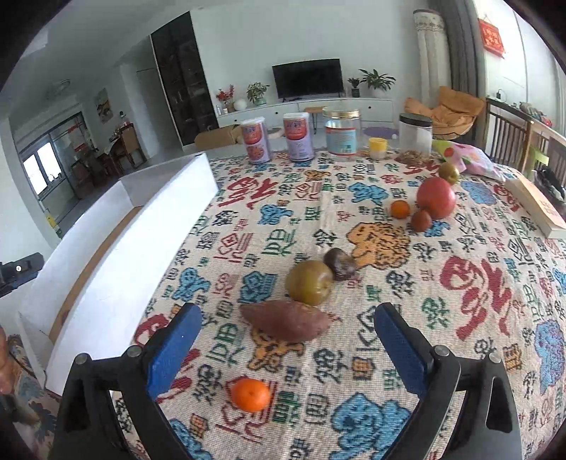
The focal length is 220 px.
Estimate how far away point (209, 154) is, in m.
2.52
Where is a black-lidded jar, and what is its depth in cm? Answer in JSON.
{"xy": [416, 134], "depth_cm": 38.4}
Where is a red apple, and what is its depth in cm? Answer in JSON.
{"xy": [435, 197], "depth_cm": 26.0}
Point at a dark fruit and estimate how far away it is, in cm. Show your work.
Position in the image: (340, 264)
Edges: (331, 249), (350, 277)
Size in the image = √((350 − 331)² + (277 − 249)²) = 34 px
Actual size ≈ 3.8 cm
Depth = focal length × actual size ÷ size in the image = 220 × 3.8 ÷ 34 = 24.6 cm
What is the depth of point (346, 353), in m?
0.18
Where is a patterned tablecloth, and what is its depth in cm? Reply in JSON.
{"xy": [460, 283], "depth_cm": 19.6}
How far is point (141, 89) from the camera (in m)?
2.69
